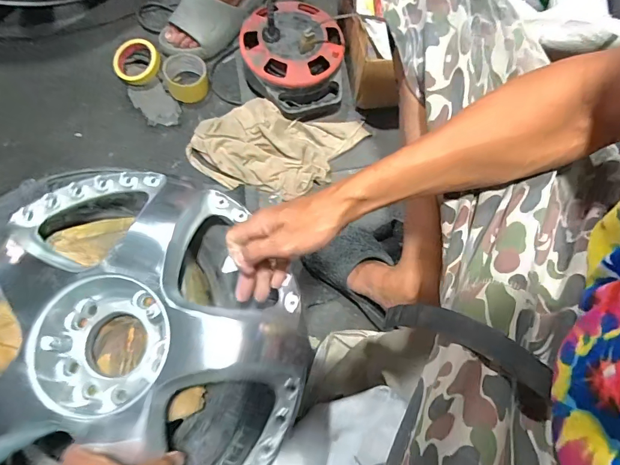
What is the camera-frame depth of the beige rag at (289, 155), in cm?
78.6
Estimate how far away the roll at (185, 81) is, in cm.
82.4
